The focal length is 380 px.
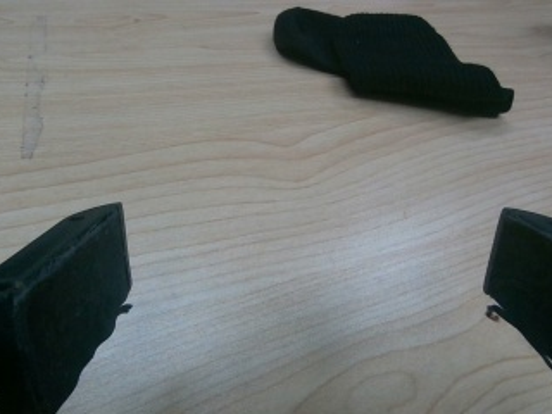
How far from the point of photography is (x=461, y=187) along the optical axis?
0.19m

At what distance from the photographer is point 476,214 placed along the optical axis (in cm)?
17.5

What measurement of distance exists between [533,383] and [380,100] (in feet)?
0.54

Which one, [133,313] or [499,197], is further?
[499,197]

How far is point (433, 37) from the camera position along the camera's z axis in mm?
247

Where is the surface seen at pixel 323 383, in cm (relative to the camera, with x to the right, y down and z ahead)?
(1.5, 5.6, 11.8)

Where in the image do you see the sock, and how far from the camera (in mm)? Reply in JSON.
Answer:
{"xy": [399, 59], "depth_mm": 228}

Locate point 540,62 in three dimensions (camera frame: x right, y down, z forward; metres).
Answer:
(0.209, -0.114, 0.295)

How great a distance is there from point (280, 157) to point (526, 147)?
0.15 meters

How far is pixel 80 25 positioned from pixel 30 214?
0.17 m

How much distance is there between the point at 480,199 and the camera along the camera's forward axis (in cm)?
18.2

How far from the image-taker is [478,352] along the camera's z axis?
13.0 centimetres

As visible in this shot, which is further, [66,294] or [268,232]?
[268,232]

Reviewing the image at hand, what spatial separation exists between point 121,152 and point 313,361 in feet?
0.42

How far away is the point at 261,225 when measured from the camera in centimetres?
15.8

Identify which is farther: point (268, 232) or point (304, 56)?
point (304, 56)

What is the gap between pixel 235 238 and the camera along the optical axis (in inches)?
5.97

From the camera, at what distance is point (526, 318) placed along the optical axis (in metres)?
0.08
